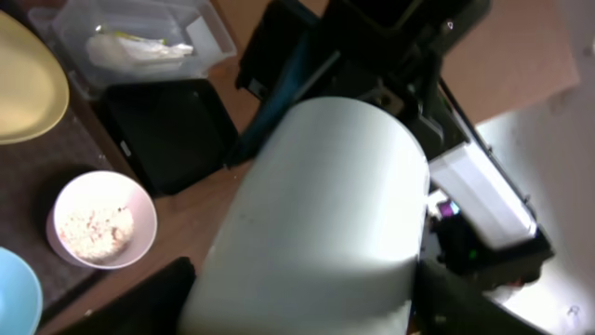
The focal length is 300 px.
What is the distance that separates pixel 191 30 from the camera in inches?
27.15

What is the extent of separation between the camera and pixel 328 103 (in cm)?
11.1

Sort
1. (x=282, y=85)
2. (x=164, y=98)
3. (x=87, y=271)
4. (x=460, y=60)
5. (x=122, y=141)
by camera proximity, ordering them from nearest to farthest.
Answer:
(x=282, y=85) → (x=87, y=271) → (x=122, y=141) → (x=164, y=98) → (x=460, y=60)

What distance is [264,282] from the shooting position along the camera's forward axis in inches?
2.82

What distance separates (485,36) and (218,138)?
0.65m

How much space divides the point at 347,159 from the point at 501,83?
79.1cm

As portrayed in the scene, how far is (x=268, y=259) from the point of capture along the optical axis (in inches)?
2.95

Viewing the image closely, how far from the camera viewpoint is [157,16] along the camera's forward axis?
1.992 ft

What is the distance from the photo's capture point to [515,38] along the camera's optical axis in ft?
2.21

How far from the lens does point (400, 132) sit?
109mm

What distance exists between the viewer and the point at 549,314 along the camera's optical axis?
166.0 centimetres

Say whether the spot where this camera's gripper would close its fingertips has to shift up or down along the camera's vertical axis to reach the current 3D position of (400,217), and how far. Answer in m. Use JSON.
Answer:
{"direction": "up", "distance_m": 0.019}

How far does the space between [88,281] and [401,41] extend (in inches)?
16.45

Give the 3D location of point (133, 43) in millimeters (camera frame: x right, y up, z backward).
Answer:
(-285, 214, -513)

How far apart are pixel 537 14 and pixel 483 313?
0.84 m

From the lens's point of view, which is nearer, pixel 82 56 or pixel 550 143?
pixel 82 56

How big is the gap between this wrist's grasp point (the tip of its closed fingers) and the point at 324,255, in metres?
0.03

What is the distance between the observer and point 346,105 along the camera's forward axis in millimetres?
109

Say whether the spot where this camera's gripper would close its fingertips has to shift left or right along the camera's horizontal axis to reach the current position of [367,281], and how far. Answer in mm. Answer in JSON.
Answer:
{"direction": "right", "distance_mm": 18}

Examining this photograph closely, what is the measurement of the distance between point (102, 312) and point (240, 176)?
2.119 feet

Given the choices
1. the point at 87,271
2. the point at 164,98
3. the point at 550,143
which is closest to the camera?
the point at 87,271

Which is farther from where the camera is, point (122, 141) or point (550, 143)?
point (550, 143)

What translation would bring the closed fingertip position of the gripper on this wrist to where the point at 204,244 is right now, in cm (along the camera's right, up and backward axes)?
(-16.7, -10.1, -43.8)

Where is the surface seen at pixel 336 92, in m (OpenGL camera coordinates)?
(0.016, 0.034, -0.135)

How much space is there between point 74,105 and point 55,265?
0.22 meters

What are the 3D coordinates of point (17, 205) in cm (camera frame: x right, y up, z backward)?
(-30.8, -4.0, -32.6)

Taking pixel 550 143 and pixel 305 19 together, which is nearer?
pixel 305 19
